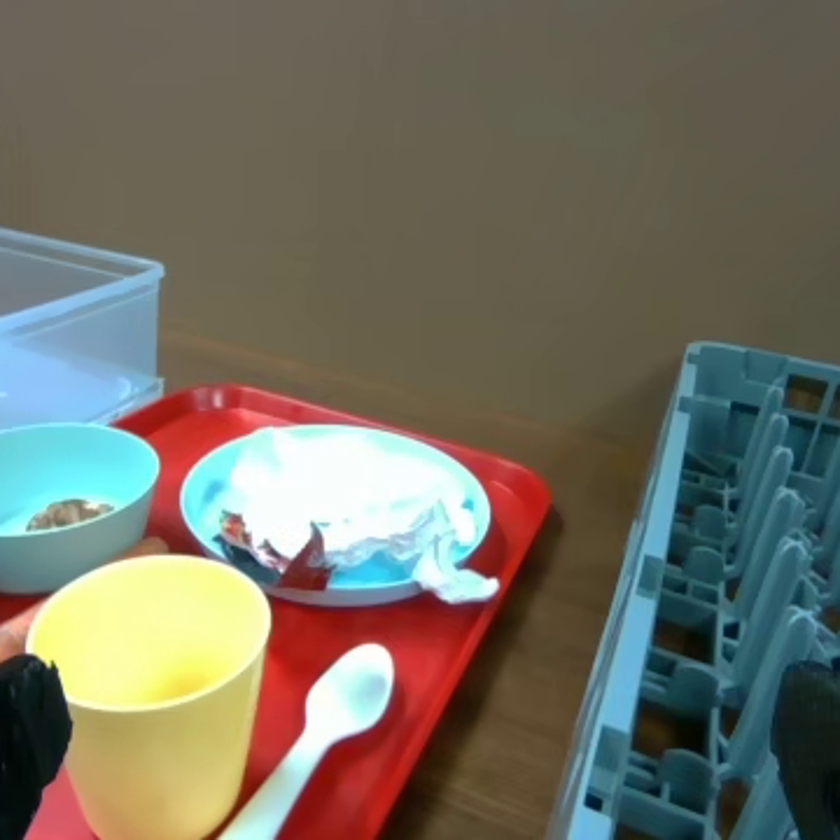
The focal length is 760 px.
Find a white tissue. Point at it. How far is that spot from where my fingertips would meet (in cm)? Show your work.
Where the fingertips would meet: at (412, 696), depth ≈ 9.5 cm
White tissue: at (367, 521), depth ≈ 39.2 cm
Forward = object depth - fingertip depth = 39.2 - 9.5 = 29.7 cm
Right of the fingertips ≈ -2.4 cm
Down from the fingertips ≈ 1.8 cm
Total distance = √(forward² + right² + down²) = √(29.7² + (-2.4)² + 1.8²) = 29.9 cm
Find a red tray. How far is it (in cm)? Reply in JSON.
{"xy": [430, 633], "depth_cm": 38.3}
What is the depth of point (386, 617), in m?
0.391
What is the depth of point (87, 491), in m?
0.452
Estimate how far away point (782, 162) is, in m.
0.511
